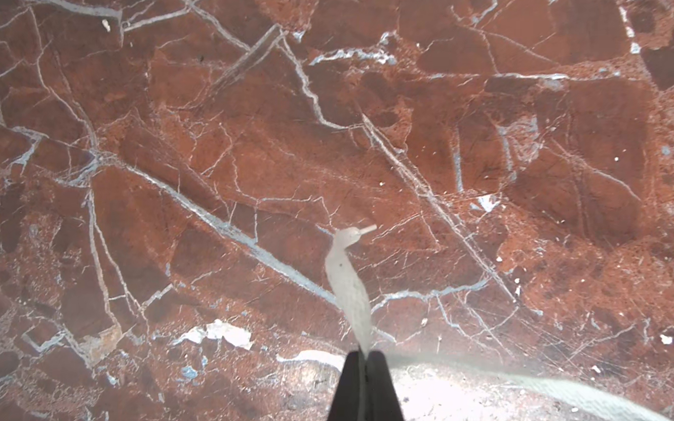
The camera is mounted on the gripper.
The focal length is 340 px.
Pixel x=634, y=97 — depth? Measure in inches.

Approx. 7 inches

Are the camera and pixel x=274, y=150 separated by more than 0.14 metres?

Yes

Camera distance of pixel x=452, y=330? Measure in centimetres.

Approx. 21 centimetres

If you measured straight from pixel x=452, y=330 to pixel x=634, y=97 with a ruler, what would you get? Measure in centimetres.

Approx. 17 centimetres

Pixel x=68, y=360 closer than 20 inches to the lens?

Yes

